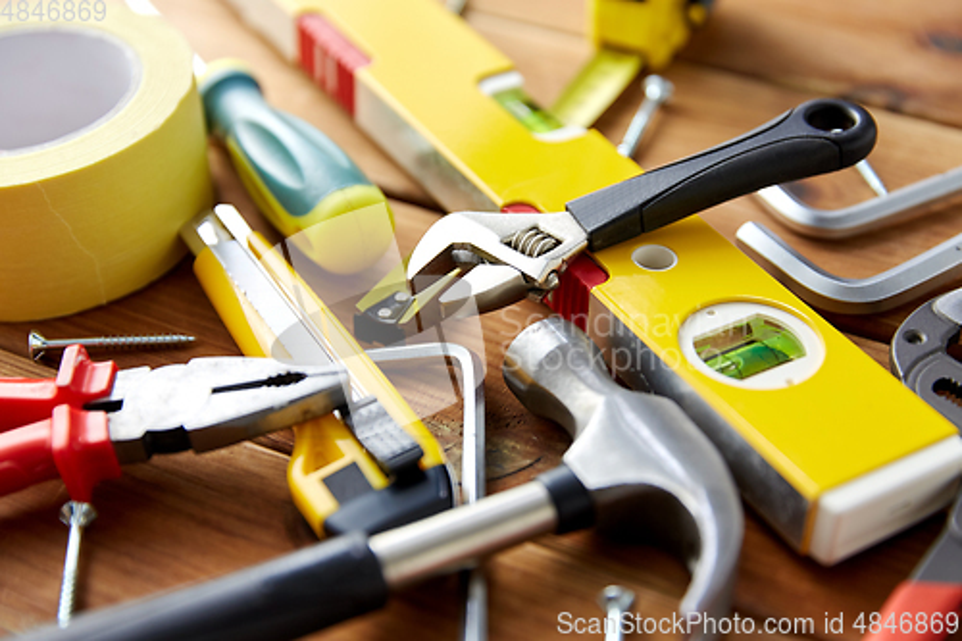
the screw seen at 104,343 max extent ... 5.0cm
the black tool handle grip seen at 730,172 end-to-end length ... 9.4cm
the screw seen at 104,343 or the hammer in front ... The hammer
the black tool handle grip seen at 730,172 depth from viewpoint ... 41.2cm
